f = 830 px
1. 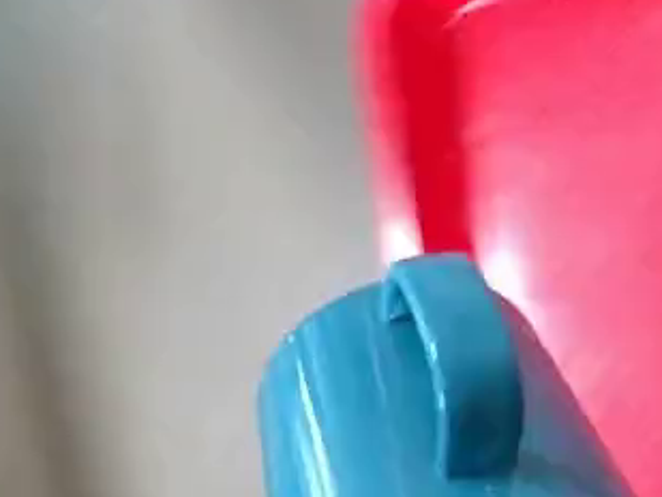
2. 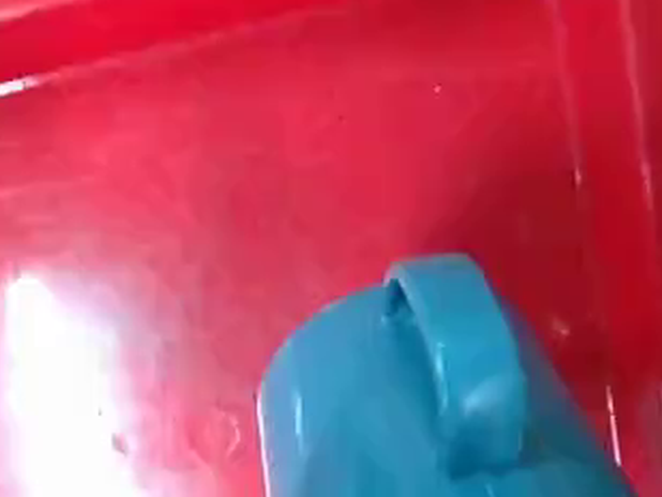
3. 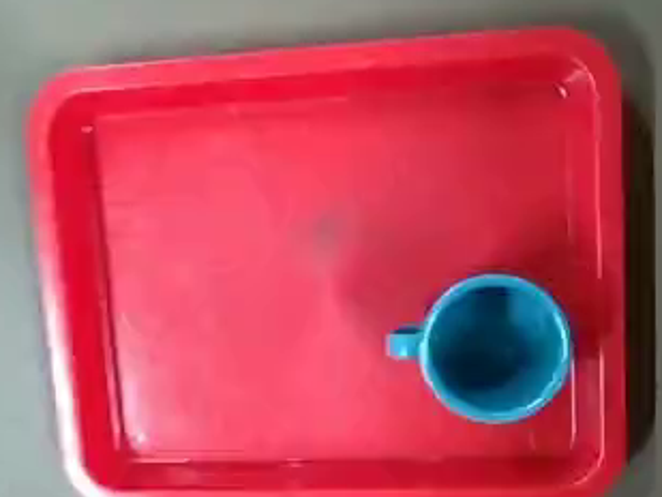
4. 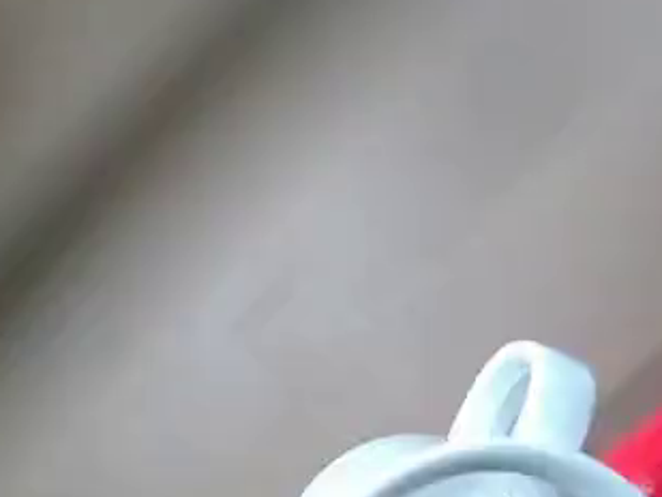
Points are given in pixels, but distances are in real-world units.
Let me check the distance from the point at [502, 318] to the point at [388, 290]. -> 2.5 inches
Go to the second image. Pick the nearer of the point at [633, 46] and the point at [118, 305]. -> The point at [633, 46]
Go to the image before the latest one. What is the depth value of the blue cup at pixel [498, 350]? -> 19.0 inches
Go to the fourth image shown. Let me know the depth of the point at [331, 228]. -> 18.4 inches
